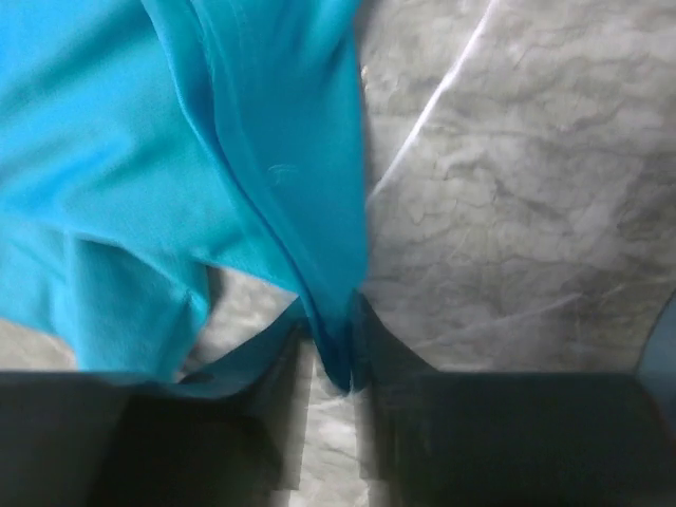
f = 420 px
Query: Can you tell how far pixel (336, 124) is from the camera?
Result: about 14.1 cm
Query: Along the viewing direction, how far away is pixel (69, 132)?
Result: about 14.6 cm
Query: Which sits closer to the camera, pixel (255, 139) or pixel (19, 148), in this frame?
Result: pixel (255, 139)
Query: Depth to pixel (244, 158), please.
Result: about 11.6 cm
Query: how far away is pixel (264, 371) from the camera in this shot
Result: about 7.9 cm
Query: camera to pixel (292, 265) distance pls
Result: about 12.6 cm
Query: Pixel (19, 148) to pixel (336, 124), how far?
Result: about 11.6 cm
